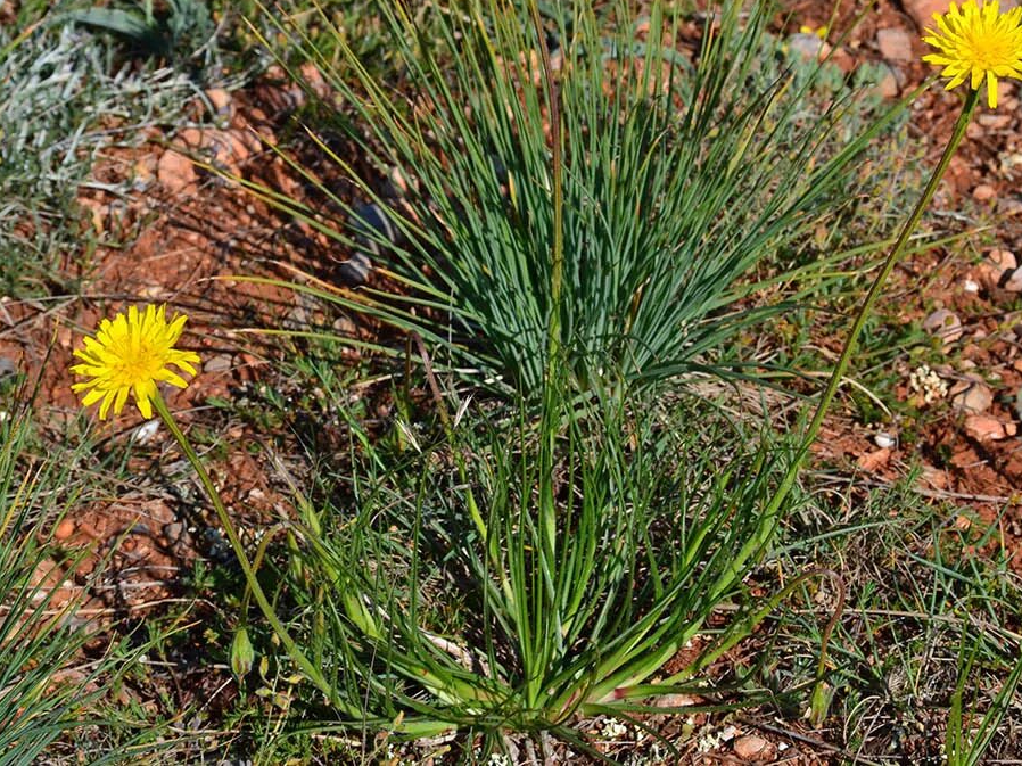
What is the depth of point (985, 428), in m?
2.596
